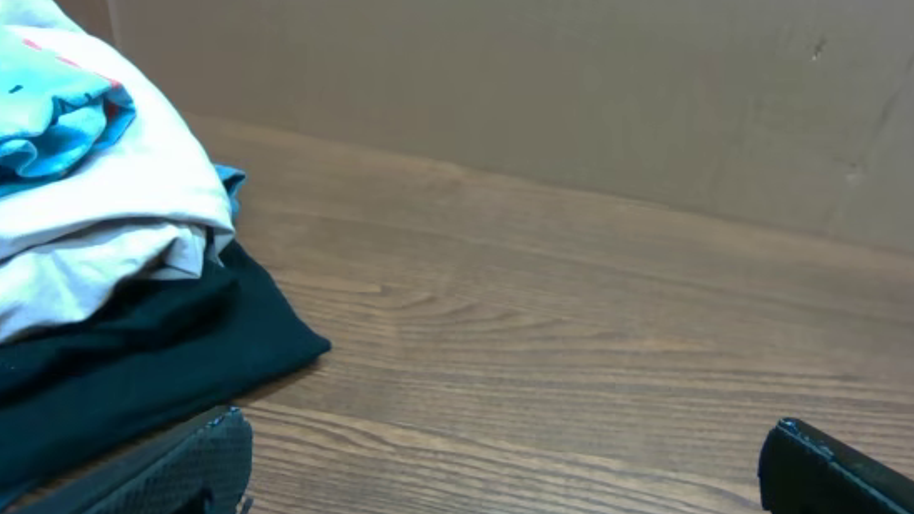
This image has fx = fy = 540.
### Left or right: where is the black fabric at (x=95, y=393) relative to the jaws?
left

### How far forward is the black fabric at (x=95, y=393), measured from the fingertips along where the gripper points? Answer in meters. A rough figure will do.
0.12 m

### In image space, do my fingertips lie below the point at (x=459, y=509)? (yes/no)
no

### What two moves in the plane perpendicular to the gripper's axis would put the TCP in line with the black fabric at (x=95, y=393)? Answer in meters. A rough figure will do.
left 0.19 m, then down 0.09 m

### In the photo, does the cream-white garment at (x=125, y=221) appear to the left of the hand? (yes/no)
yes

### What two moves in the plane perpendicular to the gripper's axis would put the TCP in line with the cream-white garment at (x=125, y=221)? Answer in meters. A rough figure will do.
left 0.18 m, then down 0.03 m

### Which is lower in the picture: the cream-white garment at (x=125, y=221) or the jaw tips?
the jaw tips

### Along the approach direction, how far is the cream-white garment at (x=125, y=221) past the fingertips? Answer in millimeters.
157 mm

